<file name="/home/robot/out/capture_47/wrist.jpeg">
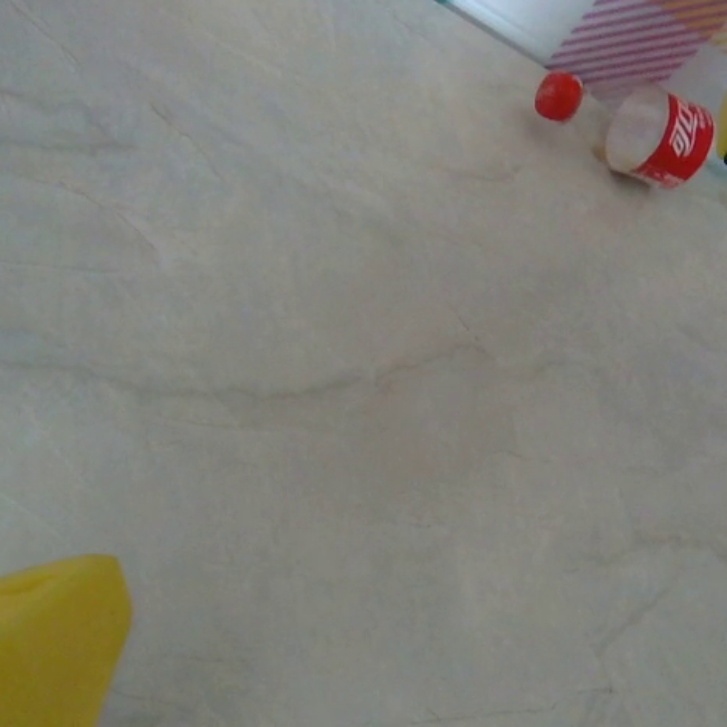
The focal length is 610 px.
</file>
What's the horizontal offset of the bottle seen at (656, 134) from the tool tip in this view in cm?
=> 15.9 cm right
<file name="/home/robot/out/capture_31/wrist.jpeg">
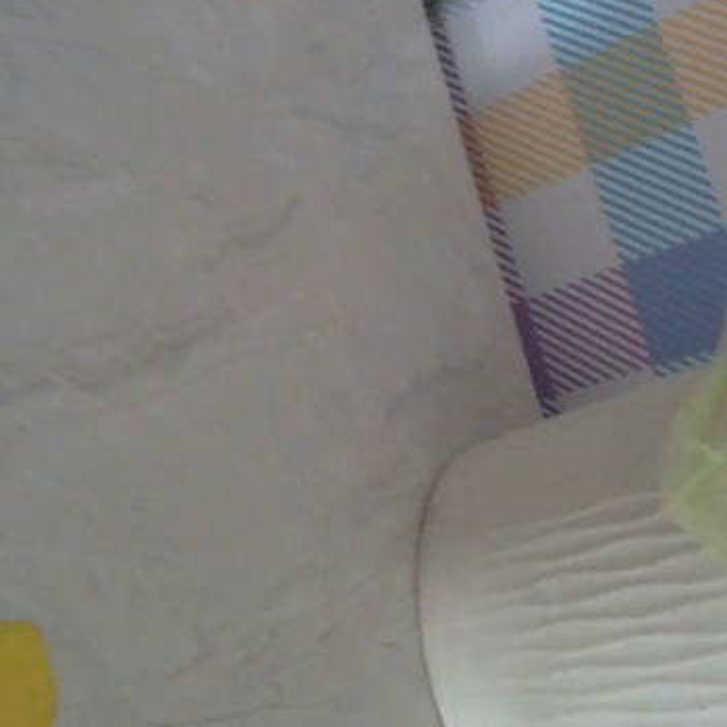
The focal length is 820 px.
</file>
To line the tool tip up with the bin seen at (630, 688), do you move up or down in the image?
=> down
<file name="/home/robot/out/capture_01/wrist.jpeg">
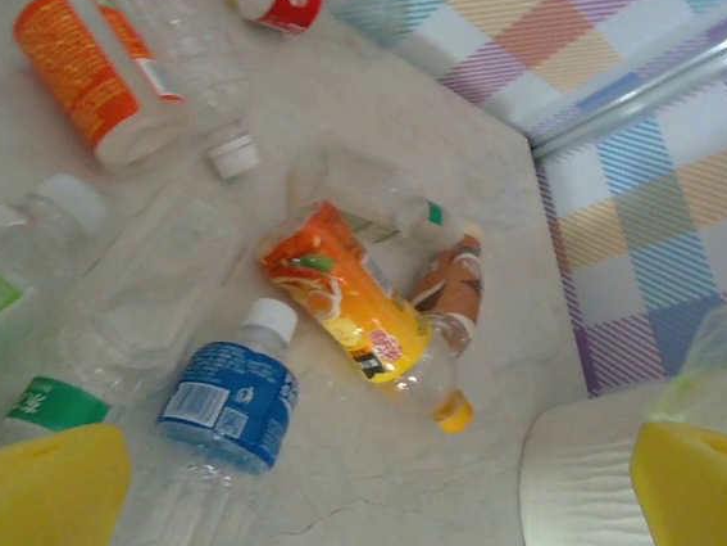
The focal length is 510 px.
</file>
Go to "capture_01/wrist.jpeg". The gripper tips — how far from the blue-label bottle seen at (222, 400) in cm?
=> roughly 17.1 cm
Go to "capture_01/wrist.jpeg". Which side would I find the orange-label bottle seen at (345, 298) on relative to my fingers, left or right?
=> left
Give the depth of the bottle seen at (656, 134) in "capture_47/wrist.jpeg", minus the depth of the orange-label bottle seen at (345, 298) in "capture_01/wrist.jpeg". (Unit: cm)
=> 8.7 cm
